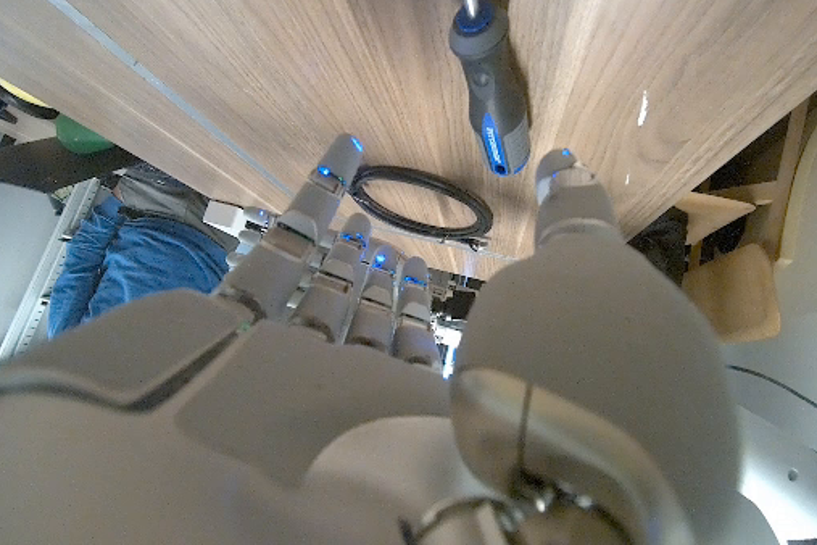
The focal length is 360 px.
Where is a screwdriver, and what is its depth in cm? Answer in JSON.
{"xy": [498, 116], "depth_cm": 19.7}
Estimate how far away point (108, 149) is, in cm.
63.0
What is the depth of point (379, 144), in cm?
32.6
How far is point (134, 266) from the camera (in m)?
1.209
